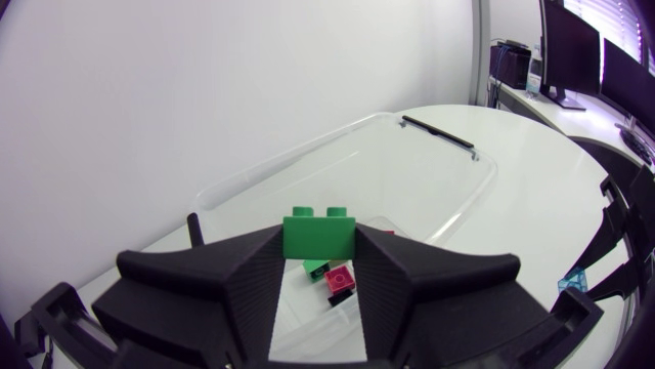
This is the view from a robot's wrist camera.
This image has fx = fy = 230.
Which is the far one, the point at (x=416, y=148) or the point at (x=503, y=71)? The point at (x=503, y=71).
What's the distance from my viewpoint to the point at (x=329, y=317)? In centimetres, please. ~11.0 cm.
Tell me how far into the scene the point at (x=424, y=178) sits, measured from the camera. In centimetres, please. ~28.5 cm.
How far is the point at (x=431, y=217) from where the picture was taken? In centimetres, please. ~29.1 cm.
Could you estimate how far the point at (x=409, y=194) is from the camera? In centimetres, please. ~31.9 cm.
What's the depth to the point at (x=164, y=14)? In centimetres, please. ~27.2 cm.
